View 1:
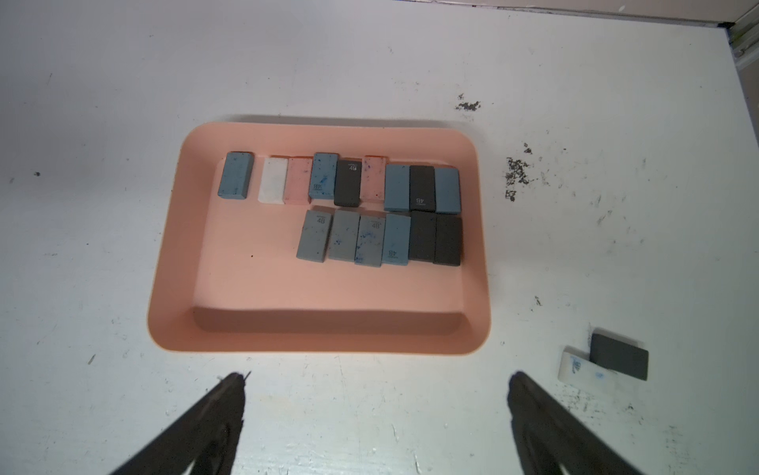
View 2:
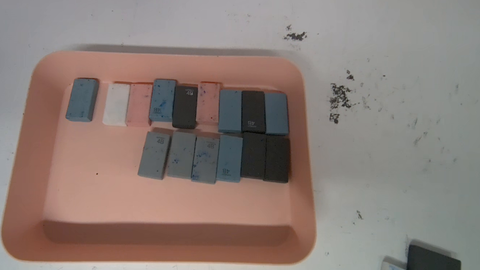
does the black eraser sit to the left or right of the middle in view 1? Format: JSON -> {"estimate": "right"}
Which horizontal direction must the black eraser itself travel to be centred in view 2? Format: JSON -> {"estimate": "left"}
